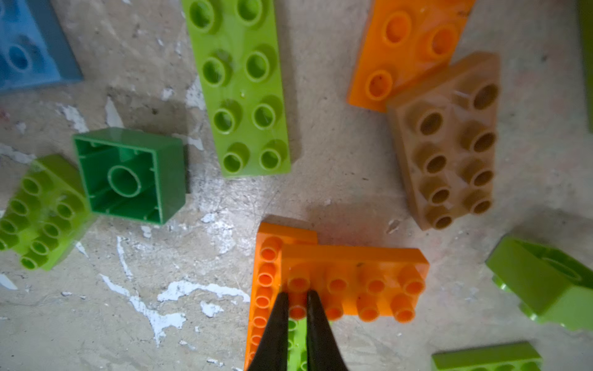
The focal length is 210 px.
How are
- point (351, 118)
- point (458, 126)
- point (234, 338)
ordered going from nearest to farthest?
point (458, 126)
point (351, 118)
point (234, 338)

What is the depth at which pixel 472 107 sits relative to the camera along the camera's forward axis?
64 mm

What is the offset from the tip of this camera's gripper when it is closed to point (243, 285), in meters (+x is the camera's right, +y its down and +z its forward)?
(-0.034, 0.009, 0.038)

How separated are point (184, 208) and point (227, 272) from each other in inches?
1.80

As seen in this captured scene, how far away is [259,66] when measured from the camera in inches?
3.03

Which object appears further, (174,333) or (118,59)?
(174,333)

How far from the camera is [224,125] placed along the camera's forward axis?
8.5 cm

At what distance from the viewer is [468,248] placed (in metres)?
0.115

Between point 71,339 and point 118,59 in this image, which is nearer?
point 118,59

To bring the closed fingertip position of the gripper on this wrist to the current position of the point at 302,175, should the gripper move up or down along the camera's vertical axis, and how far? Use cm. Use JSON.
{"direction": "up", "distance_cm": 5.5}

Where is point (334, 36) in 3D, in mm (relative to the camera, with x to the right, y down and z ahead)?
(16, -54, 81)

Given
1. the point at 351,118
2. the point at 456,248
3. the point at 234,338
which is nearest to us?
the point at 351,118

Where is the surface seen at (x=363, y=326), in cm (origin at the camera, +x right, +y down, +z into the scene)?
(4.7, 9.0, 14.2)

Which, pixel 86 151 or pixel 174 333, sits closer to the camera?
pixel 86 151

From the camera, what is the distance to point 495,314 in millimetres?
133

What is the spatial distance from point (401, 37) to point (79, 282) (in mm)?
220

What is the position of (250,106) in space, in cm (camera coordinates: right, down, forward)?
(-1.7, -2.9, 8.2)

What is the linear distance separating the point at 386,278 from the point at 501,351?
129 millimetres

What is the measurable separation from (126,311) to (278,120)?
0.168 m

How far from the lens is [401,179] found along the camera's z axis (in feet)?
0.334

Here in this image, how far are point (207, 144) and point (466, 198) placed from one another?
11.9 cm

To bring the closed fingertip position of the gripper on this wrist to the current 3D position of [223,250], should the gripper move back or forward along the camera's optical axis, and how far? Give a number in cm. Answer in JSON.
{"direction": "forward", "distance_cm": 2.8}

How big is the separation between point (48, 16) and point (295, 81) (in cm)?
9.7

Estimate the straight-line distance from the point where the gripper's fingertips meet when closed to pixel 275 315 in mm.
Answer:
20

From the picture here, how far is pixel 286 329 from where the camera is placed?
7.5 cm

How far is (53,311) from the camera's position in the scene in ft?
0.496

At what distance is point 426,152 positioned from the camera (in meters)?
0.075
